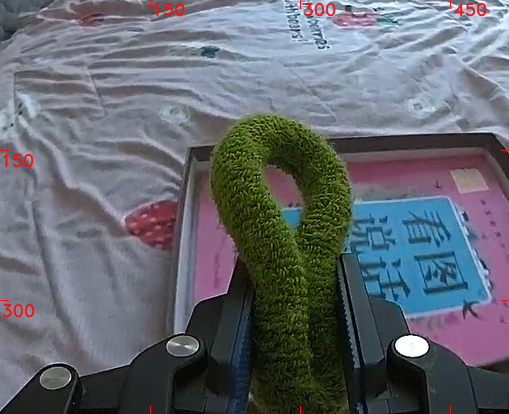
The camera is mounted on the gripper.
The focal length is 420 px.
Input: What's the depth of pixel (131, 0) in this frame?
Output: 68.5 centimetres.
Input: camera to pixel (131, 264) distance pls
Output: 33.9 centimetres.
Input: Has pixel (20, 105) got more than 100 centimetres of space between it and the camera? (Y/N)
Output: N.
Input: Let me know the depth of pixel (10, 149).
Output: 43.3 centimetres.
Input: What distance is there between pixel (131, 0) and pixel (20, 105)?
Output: 32.1 centimetres.
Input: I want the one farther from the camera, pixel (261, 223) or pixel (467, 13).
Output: Pixel (467, 13).
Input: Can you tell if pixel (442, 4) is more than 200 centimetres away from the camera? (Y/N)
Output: N.
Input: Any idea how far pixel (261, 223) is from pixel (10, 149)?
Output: 43.9 centimetres.
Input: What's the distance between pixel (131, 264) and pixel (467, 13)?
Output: 69.1 centimetres.
